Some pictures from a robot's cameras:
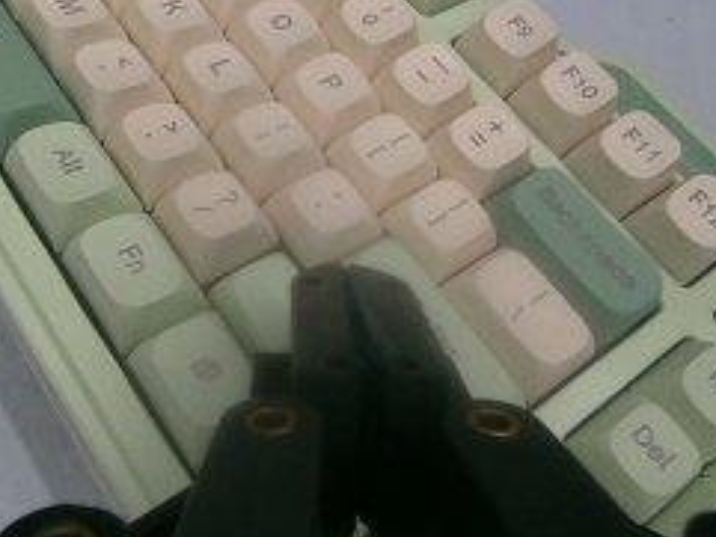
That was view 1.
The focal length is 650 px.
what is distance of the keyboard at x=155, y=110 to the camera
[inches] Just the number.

4.8

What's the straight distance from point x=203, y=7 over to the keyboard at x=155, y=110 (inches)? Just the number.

1.5

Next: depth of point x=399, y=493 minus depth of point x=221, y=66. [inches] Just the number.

-2.2

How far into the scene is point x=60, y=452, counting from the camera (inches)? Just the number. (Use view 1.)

4.5

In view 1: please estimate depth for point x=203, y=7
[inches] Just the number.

5.7

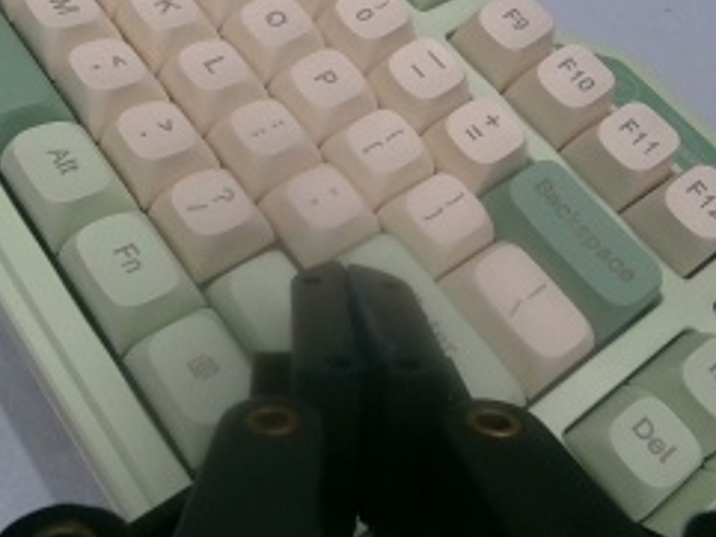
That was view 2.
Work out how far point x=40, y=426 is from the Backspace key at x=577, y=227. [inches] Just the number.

4.3

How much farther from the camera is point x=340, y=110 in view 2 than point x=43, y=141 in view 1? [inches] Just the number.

0.8

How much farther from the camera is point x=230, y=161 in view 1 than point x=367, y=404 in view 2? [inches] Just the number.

1.9

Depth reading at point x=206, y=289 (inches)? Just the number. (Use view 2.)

4.4

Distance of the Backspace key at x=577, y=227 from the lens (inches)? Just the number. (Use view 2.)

5.1

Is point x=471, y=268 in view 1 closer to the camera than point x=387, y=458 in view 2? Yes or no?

No

